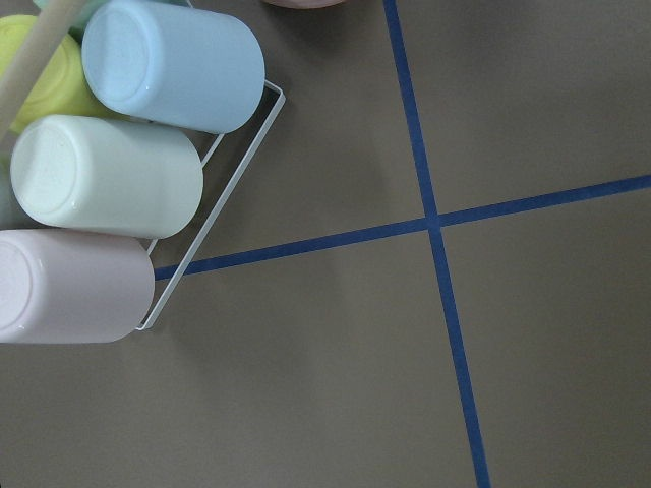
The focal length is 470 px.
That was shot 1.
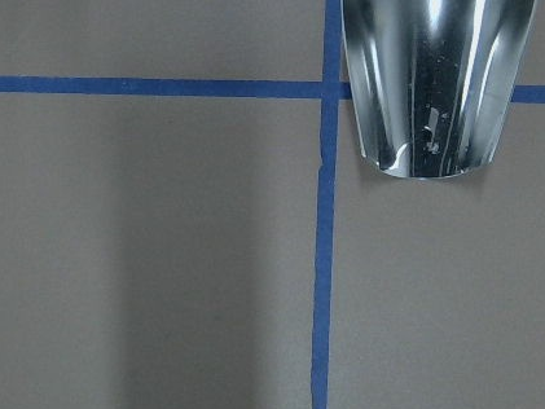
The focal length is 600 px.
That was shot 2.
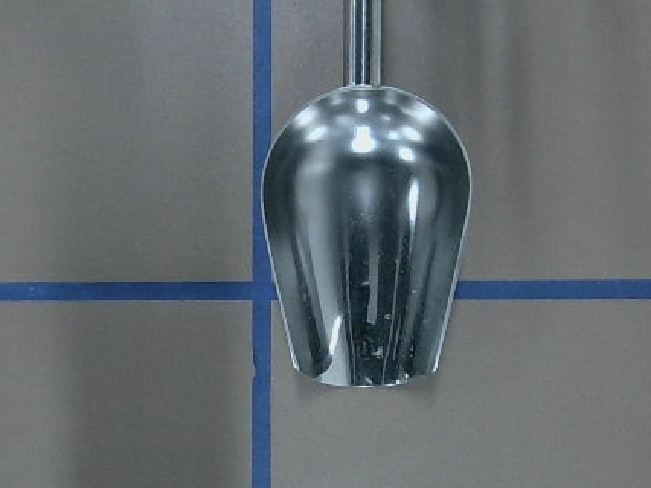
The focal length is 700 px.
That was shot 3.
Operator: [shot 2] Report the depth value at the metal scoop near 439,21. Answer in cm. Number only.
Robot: 30.1
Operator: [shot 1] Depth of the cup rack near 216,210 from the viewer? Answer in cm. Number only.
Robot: 38.9
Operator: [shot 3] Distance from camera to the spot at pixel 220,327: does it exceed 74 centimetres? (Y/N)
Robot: N
